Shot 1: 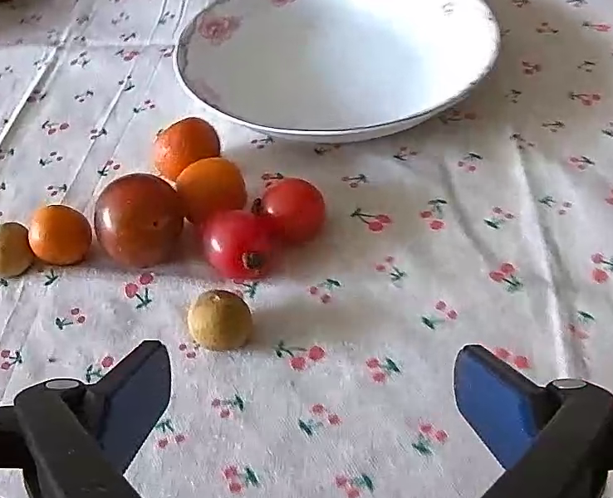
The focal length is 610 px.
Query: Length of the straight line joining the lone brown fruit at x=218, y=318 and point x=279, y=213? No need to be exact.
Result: 0.06m
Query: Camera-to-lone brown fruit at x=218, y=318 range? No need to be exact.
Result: 0.23m
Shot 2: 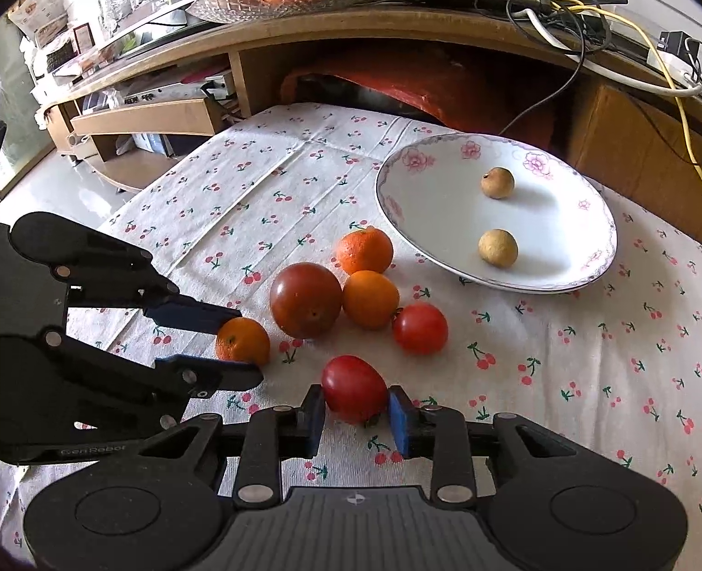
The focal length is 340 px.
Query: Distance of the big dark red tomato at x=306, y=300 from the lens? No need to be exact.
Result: 0.17m
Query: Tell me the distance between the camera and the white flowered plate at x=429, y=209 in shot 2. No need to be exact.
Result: 0.25m
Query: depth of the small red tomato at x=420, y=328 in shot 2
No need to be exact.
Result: 0.17m
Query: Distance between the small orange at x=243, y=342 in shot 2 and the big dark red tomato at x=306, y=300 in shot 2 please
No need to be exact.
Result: 0.04m
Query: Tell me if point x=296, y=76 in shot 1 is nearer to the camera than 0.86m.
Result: yes
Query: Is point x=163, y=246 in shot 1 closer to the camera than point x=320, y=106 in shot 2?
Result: yes
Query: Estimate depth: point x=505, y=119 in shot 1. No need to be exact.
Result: 0.31m
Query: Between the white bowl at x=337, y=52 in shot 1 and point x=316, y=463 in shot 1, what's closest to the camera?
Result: point x=316, y=463 in shot 1
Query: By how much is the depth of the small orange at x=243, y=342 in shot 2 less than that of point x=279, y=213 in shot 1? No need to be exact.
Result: 0.10m
